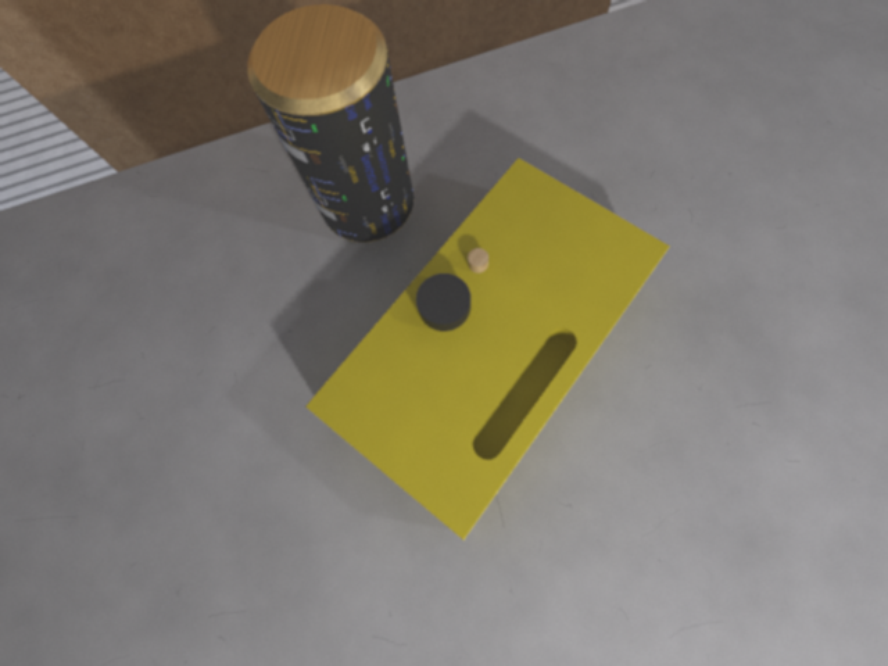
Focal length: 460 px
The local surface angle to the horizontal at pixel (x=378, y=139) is 90°.
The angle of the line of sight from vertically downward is 19°.
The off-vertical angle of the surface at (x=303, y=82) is 90°.
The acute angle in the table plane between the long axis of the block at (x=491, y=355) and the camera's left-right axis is 52°.
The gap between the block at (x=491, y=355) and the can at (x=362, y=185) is 1.8 inches.
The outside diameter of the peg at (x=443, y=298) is 1.2 inches.
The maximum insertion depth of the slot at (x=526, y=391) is 0.7 inches.
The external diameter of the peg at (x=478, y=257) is 0.5 inches.
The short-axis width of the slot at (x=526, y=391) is 0.6 inches.
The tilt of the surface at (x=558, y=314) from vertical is 90°.
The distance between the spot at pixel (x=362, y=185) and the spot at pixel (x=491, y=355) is 4.7 inches.
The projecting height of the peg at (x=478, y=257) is 0.3 inches.
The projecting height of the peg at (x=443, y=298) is 0.5 inches.
